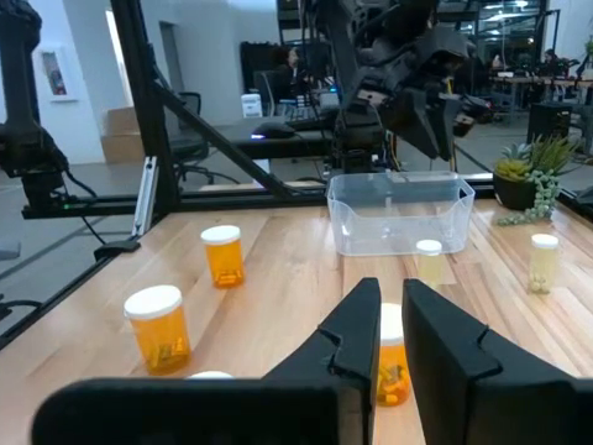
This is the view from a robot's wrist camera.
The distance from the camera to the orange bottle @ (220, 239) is 463 mm.
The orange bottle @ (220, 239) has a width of 38 mm.
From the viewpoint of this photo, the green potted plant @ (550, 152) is 652 mm away.
